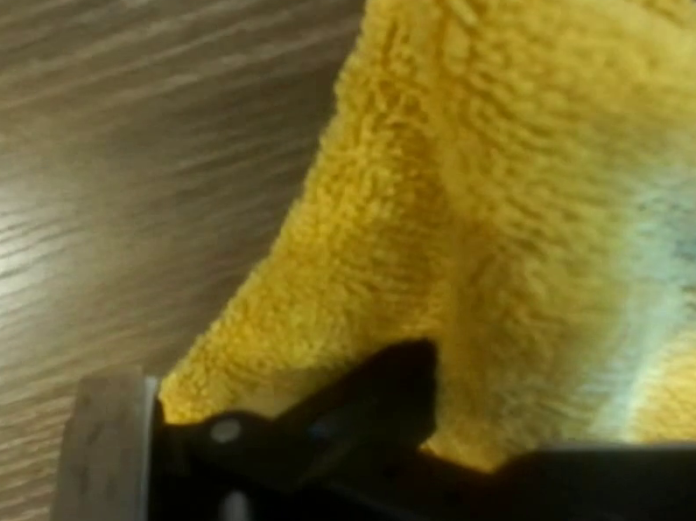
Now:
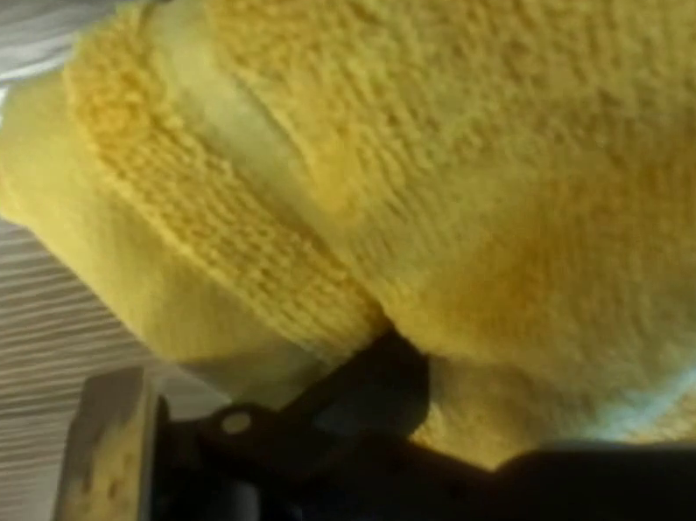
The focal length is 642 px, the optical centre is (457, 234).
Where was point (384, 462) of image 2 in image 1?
on the gripper
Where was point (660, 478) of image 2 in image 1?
on the gripper
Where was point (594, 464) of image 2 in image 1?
on the gripper
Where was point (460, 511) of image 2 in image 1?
on the gripper
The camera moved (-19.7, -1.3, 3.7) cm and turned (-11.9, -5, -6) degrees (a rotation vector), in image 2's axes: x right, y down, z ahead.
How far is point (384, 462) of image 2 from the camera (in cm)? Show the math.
Match in image 1: it moves with the camera, so can't triangulate
Depth by eye ≈ 8.6 cm
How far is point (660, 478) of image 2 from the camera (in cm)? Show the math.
Match in image 1: it moves with the camera, so can't triangulate
Depth by eye ≈ 8.3 cm
